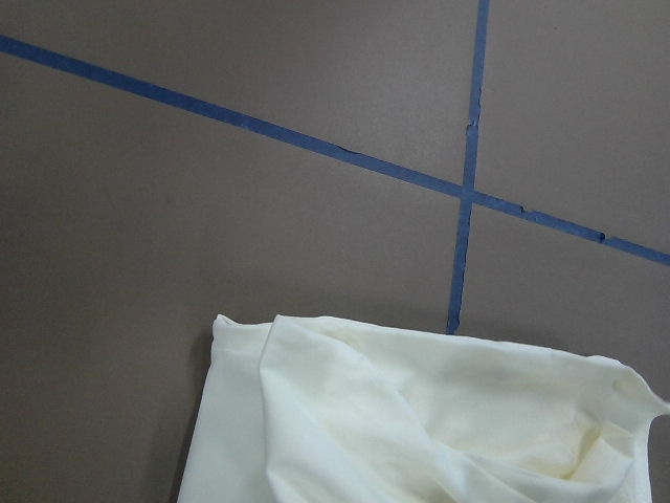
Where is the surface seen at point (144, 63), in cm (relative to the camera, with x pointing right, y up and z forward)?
(-12.0, 12.0, 30.5)

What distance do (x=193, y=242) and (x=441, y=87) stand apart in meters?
0.224

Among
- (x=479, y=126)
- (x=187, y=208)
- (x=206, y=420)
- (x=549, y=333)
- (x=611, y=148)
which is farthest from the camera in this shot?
(x=611, y=148)

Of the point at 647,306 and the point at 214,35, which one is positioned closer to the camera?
the point at 214,35

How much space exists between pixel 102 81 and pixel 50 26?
0.045 m

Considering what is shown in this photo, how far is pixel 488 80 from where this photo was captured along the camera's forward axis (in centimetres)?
39.5

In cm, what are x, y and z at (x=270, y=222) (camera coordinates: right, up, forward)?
(-4.1, 2.0, 30.7)

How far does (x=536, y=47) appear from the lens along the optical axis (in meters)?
0.421

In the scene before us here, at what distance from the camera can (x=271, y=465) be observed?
0.814ft

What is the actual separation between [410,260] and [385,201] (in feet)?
0.144

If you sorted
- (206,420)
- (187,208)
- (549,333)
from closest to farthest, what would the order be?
(206,420), (187,208), (549,333)

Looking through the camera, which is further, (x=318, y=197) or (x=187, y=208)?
(x=318, y=197)

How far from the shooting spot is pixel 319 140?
0.330m

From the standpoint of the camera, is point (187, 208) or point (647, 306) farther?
point (647, 306)

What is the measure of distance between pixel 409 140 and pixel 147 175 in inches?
7.18

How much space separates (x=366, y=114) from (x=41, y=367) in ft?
0.836

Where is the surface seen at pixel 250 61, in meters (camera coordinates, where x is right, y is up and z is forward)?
(-0.057, 0.130, 0.329)

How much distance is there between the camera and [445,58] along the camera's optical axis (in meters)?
0.385

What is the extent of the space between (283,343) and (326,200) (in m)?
0.102

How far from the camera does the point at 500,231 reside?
363 mm

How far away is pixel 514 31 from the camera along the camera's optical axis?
0.417m

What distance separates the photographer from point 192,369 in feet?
0.897

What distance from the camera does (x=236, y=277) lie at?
0.292 metres
